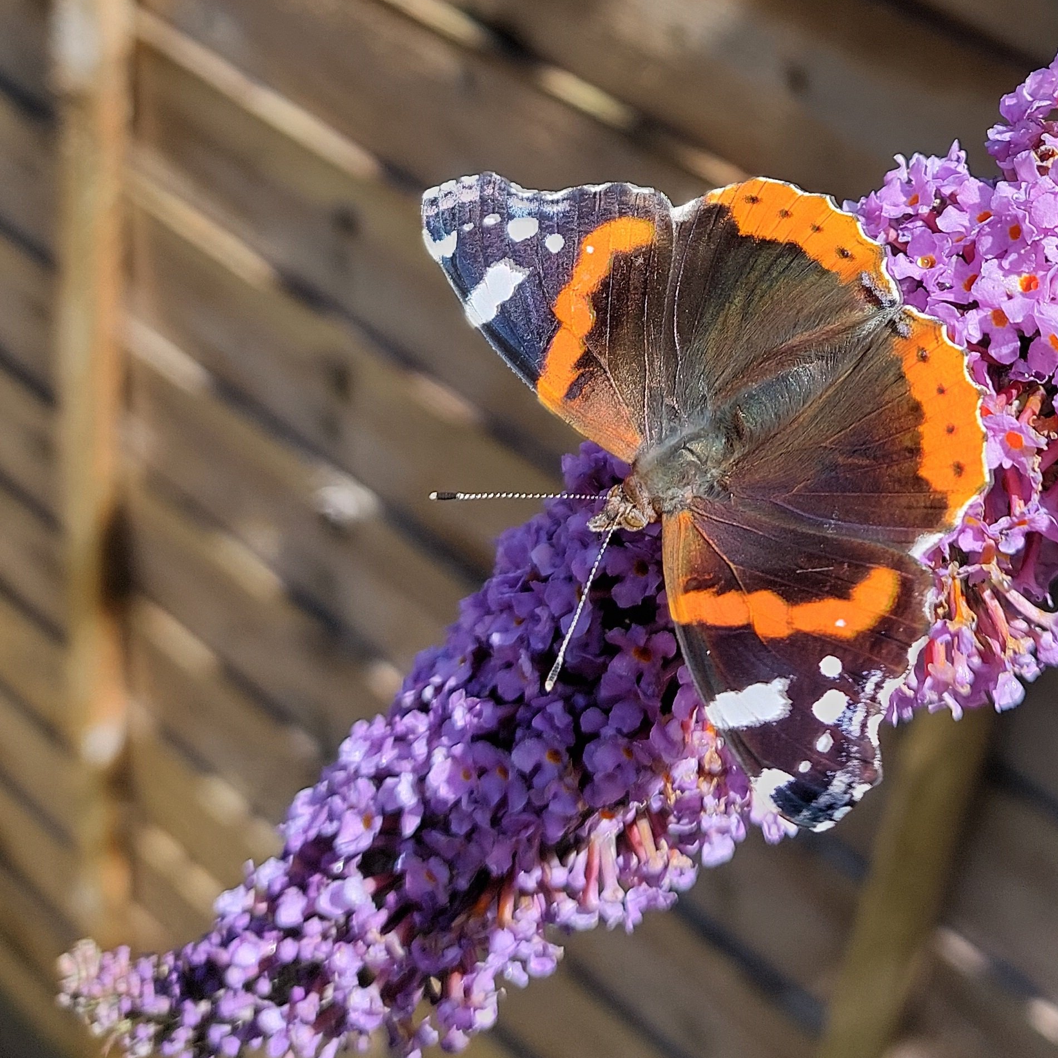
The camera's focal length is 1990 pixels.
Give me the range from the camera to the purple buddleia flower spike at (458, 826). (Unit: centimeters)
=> 15.8 centimeters
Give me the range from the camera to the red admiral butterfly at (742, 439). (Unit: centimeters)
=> 18.0 centimeters
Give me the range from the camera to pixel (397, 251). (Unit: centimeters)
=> 25.2 centimeters
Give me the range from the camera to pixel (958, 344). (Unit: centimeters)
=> 15.0 centimeters
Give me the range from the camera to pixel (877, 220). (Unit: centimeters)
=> 15.4 centimeters
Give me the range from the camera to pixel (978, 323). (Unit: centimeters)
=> 14.8 centimeters
